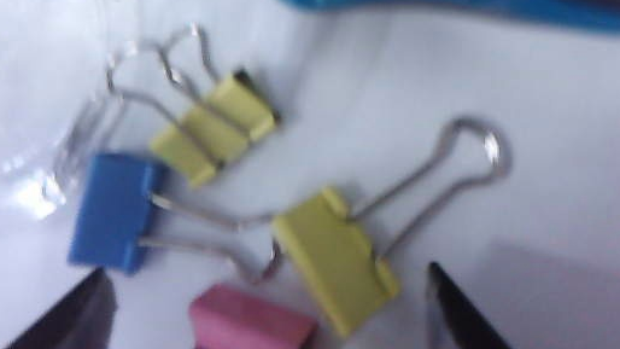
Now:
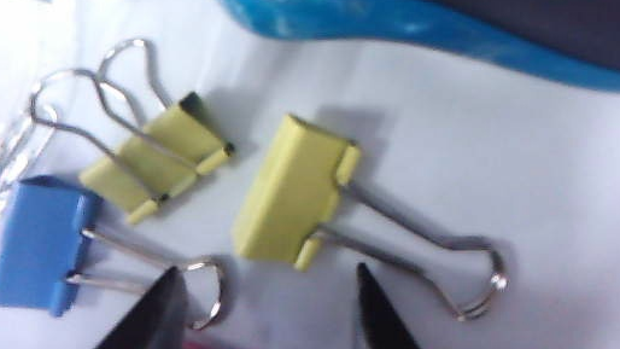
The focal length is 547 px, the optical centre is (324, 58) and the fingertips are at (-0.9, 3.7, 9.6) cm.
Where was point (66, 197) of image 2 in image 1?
[136, 165]
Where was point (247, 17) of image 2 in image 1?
out of view
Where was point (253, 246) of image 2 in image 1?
[300, 208]
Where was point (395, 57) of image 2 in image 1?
[422, 23]
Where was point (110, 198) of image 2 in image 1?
[174, 165]
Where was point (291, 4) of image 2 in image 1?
out of view
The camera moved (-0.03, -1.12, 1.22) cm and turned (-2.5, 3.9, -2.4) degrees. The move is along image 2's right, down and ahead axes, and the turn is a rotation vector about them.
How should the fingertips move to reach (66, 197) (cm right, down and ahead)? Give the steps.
Match in image 1: (136, 165)
Lens distortion: small
Without the rotation = (136, 165) rotated by (2.5, -3.9, 2.4) degrees = (91, 134)
Disparity in y = 134 − 197 = -63 px
Pixels from centre = 134 − 58 = 76 px
Depth = (focal length × move down − pixels from centre × move ahead) / disparity = (547 × (-1.12) − 76 × 1.22) / (-63) = (-612.64 − 92.72) / (-63) = -705.36 / (-63) = 11.2 cm
Right of the camera = (x − centre x) × depth / focal length = (66 − 324) × 11.2 / 547 = -5.3 cm
Down from the camera = (y − centre y) × depth / focal length = (197 − 58) × 11.2 / 547 = 2.8 cm
From the fingertips = (right, down, depth) − fingertips = (-5.3, 2.8, 11.2) − (-0.9, 3.7, 9.6) = (-4.4, -0.9, 1.6) cm
Would the fingertips close on that exact spot? no
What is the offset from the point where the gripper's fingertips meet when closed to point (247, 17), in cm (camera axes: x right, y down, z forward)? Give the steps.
Match in image 1: out of view, so can't triangulate
Estimated depth ≈ 9.4 cm
Right of the camera = (x − centre x) × depth / focal length = (247 − 324) × 9.4 / 547 = -1.3 cm
Down from the camera = (y − centre y) × depth / focal length = (17 − 58) × 9.4 / 547 = -0.7 cm
From the fingertips = (right, down, depth) − fingertips = (-1.3, -0.7, 9.4) − (-0.9, 3.7, 9.6) = (-0.4, -4.4, -0.2) cm
Would the fingertips close on that exact spot? no
